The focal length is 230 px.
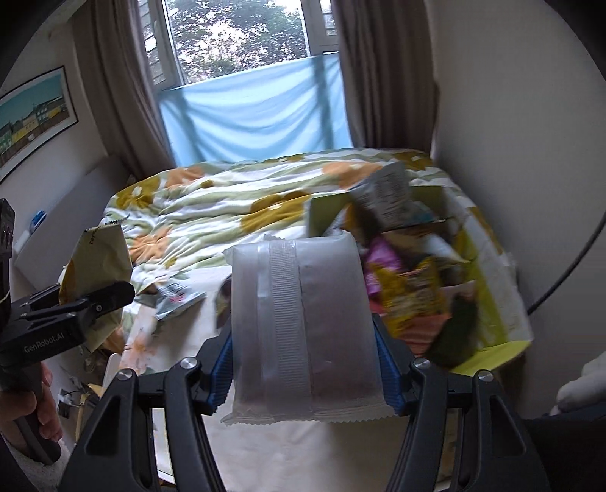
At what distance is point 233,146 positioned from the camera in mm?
1436

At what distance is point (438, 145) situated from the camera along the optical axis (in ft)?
3.753

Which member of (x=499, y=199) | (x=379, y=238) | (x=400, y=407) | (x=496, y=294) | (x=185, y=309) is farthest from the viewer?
(x=499, y=199)

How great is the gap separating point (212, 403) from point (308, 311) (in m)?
0.055

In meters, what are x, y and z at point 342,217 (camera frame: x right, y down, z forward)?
(0.058, -0.059, 0.339)

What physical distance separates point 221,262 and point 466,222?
2.414ft

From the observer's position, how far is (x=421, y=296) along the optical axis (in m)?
0.240

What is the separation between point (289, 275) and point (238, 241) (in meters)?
0.772

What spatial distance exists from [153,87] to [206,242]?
1192 mm

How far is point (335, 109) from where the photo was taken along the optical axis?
1.291 m

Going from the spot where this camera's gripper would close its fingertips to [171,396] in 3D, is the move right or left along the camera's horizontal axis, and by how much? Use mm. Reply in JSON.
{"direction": "left", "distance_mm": 42}

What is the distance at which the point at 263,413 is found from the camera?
8.1 cm

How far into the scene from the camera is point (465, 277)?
30.5 cm

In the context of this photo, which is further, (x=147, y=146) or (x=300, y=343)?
(x=147, y=146)

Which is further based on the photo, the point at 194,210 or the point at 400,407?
the point at 194,210

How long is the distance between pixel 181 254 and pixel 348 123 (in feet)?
3.917

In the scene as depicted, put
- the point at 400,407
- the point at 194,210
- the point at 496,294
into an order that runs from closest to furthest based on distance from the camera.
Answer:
the point at 400,407, the point at 496,294, the point at 194,210

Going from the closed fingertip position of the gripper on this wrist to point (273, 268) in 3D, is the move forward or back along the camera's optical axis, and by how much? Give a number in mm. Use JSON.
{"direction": "back", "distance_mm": 19}

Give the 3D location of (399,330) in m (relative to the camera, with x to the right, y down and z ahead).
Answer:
(0.107, 0.081, 0.233)

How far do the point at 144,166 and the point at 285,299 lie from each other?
1.725 metres

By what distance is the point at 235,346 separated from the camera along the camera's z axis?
93mm

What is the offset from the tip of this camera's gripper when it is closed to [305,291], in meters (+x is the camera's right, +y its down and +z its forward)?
(0.000, -0.021, -0.025)

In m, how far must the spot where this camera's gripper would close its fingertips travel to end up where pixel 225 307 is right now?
0.236

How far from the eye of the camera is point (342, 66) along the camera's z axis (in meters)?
0.916

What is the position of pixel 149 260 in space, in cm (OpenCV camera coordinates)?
(-66.9, 1.6, 85.4)

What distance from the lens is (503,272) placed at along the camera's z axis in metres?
0.213

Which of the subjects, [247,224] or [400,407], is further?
[247,224]
